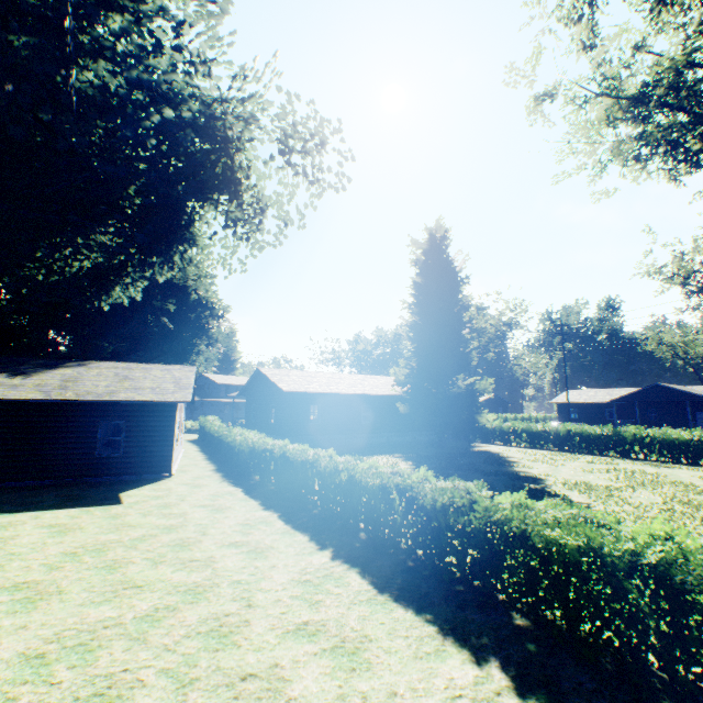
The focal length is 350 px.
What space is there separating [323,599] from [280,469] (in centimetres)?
767

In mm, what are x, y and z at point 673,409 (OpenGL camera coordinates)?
(42305, -7567, -46125)

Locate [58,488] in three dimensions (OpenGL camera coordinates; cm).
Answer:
(-1193, -557, -1432)

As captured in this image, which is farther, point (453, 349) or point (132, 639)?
point (453, 349)

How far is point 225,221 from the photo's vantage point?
46.4 ft

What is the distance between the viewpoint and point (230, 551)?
823 centimetres

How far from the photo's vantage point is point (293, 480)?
12.6 m

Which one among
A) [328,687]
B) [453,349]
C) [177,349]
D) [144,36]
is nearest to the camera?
[328,687]

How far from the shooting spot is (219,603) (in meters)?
6.08

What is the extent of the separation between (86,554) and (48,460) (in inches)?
384

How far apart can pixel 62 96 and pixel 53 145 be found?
18.3 feet

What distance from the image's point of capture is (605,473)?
18.7 metres

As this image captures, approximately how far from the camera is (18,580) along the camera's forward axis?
6809mm

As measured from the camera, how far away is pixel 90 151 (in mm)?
13797

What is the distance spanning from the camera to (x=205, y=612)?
19.1 feet

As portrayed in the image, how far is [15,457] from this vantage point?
14586 millimetres

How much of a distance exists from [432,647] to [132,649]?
4.22 metres

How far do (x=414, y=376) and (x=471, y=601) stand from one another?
23148 millimetres

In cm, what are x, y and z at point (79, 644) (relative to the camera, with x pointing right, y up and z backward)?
(-388, -418, -502)

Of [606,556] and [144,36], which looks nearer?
[606,556]

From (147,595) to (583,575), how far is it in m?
7.09

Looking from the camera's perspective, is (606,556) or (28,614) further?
(28,614)

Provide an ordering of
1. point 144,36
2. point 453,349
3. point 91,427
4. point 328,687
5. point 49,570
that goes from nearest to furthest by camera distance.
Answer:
point 328,687 → point 49,570 → point 144,36 → point 91,427 → point 453,349
